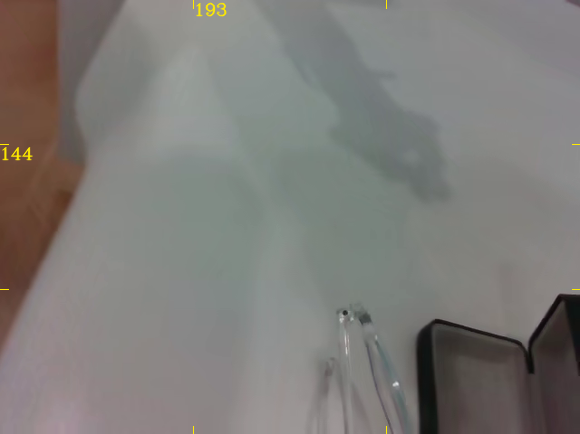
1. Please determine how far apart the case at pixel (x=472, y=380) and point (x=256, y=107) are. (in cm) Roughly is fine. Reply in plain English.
I'd say 21 cm.
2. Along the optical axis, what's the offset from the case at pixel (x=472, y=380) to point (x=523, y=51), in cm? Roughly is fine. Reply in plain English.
Close to 24 cm.
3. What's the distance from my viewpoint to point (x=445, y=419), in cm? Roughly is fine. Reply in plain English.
28 cm.
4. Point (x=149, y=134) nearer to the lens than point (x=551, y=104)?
Yep.
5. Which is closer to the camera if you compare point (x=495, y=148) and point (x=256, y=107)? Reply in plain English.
Point (x=256, y=107), I think.
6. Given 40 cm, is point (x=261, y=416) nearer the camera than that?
Yep.
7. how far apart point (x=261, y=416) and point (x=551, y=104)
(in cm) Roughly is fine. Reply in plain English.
Around 40 cm, point to point.
